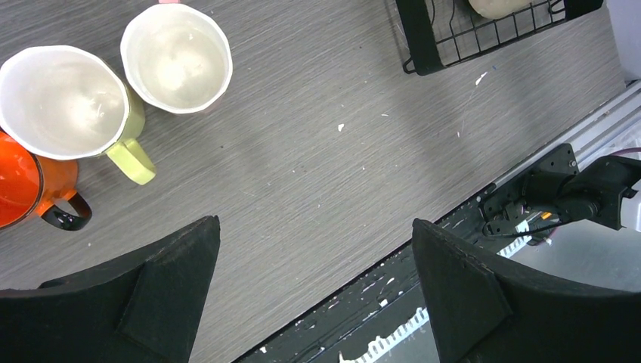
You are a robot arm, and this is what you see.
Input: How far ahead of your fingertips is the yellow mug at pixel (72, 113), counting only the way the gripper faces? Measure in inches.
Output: 4.6 in
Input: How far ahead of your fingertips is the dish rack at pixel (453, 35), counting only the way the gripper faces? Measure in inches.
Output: 13.5 in
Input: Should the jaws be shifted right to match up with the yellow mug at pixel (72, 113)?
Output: No
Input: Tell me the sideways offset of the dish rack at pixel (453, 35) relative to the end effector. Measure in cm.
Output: Right: 17.9 cm
